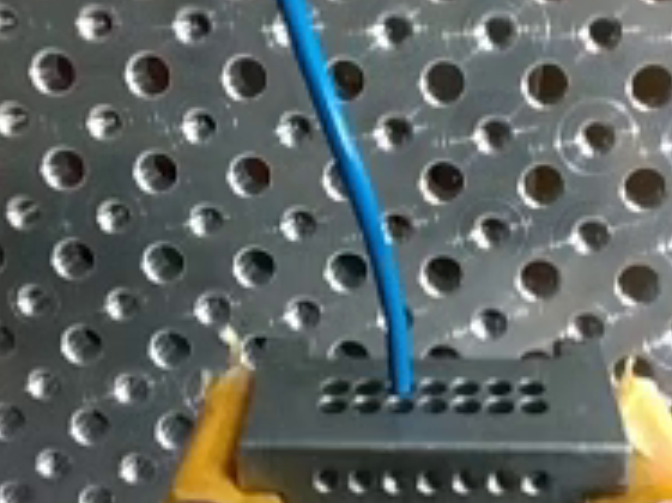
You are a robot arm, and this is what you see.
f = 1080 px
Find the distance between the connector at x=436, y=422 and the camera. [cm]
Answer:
11.4 centimetres.
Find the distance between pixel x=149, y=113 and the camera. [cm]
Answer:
22.5 centimetres.
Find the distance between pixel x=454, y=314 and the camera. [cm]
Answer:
22.6 centimetres.
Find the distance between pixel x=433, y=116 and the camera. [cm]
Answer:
21.4 centimetres.
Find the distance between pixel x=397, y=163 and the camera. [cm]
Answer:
21.8 centimetres.
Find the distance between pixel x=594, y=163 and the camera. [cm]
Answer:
21.1 centimetres.
